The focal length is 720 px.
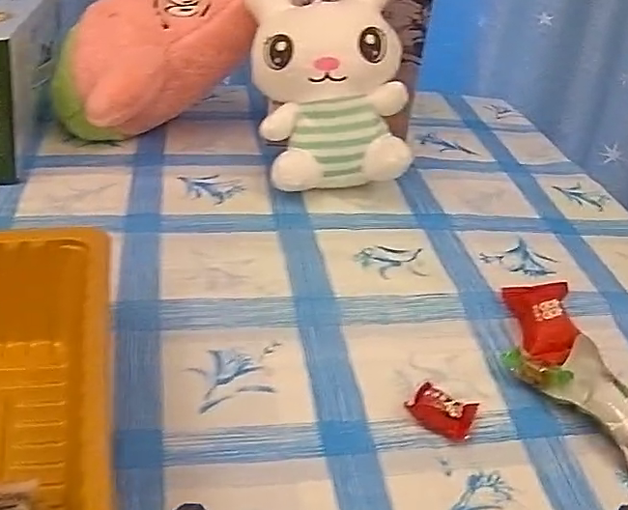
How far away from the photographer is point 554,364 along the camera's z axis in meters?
0.45

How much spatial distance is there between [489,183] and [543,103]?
288 millimetres

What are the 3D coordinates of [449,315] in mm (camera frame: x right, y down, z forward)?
(94, 41, 494)

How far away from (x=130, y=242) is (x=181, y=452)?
201 millimetres

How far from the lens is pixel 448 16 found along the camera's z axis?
2.850ft

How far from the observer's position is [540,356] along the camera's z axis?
45.4cm

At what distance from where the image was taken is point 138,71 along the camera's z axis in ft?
1.98

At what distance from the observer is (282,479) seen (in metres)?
0.36

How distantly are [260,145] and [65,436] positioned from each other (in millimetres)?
391

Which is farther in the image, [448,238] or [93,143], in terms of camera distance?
[93,143]

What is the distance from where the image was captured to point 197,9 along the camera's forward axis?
650 millimetres

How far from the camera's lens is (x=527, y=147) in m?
0.77

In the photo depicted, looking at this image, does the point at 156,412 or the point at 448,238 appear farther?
the point at 448,238

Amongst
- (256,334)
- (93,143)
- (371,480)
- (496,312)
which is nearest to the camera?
(371,480)

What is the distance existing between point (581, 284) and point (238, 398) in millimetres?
294

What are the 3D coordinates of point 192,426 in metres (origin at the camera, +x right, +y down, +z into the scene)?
(-0.069, 0.093, 0.391)

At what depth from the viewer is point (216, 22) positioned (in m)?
0.63

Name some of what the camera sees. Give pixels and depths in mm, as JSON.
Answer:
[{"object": "white rabbit plush", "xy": [329, 86], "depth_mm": 578}, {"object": "small red candy", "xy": [442, 408], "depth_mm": 398}, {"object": "larger red packet", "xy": [541, 317], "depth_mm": 469}, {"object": "pink plush", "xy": [152, 52], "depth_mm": 617}, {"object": "carton", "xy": [417, 14], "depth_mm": 630}]
